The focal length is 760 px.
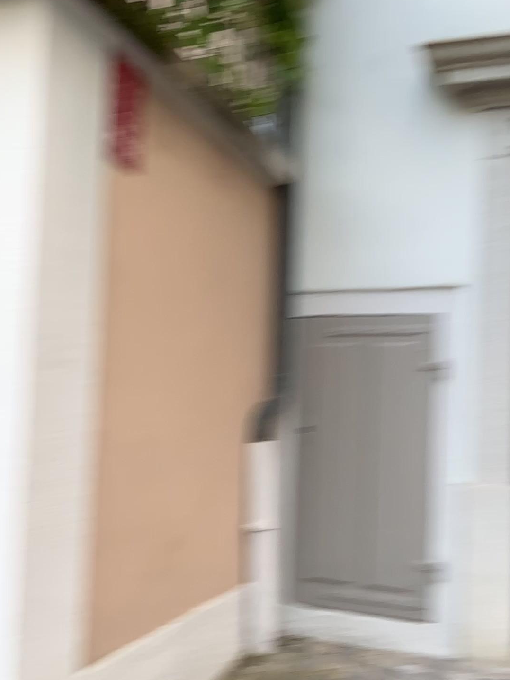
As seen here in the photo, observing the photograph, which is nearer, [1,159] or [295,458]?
[1,159]

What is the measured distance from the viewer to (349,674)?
2.75m

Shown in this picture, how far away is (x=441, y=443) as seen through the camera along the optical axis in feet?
10.1

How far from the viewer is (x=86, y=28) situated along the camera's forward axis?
1.88m

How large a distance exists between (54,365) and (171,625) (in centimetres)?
96

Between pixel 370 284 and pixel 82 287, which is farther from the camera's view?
pixel 370 284

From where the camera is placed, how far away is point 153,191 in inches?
86.4

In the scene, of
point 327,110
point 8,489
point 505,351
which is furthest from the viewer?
point 327,110

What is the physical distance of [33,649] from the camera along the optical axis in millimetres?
1756

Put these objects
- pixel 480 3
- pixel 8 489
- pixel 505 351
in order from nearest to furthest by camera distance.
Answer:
pixel 8 489, pixel 505 351, pixel 480 3

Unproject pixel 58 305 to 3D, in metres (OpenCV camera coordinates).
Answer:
(-0.46, -0.08, 1.82)

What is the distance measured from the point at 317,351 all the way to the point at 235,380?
0.73 m

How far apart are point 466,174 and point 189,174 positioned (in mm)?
1319

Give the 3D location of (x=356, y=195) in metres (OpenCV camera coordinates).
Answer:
(0.45, -0.64, 3.37)

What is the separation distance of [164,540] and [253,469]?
68 cm

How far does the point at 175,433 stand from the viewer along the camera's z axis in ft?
7.62

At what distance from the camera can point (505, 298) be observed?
299 centimetres

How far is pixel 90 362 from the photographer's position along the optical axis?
74.1 inches

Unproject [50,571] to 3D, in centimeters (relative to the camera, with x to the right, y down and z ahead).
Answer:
(-48, 54, 177)

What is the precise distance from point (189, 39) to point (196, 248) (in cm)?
62

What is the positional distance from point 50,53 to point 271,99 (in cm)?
117

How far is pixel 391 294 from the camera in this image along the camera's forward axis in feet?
10.6

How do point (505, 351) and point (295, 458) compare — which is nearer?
point (505, 351)
